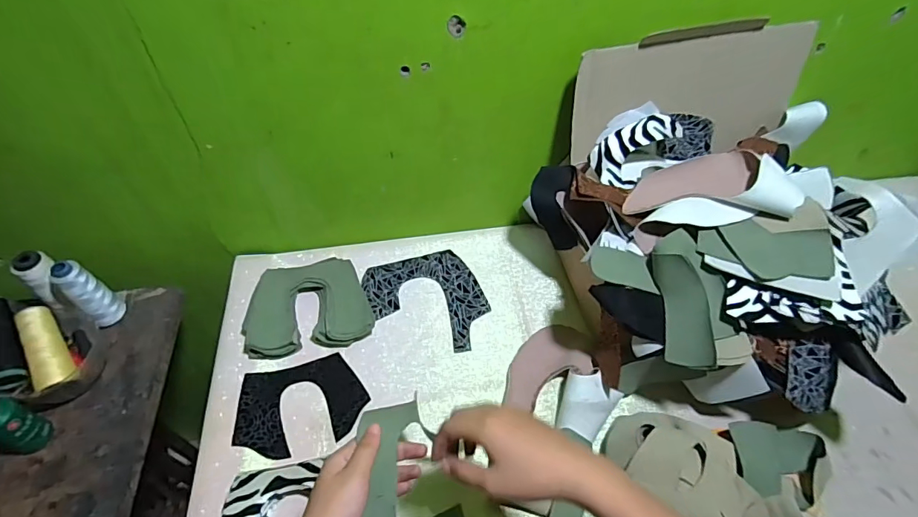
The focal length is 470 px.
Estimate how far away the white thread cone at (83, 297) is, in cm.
63.4
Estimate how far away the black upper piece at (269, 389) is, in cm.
59.8
